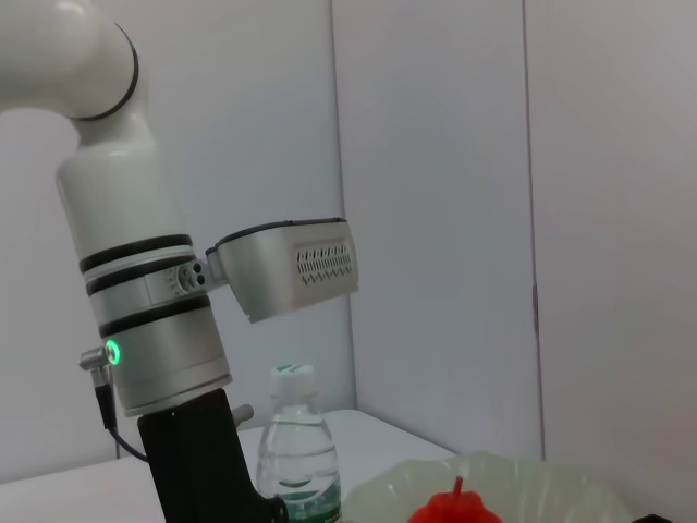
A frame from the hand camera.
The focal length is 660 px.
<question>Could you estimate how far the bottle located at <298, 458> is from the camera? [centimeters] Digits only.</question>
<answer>45.2</answer>
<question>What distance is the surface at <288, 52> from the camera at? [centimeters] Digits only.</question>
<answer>95.4</answer>
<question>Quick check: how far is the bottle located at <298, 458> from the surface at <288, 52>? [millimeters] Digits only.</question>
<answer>668</answer>
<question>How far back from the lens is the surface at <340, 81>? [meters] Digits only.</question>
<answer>0.980</answer>
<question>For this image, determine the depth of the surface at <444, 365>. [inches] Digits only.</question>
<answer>31.6</answer>
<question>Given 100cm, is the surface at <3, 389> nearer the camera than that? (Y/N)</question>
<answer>Y</answer>
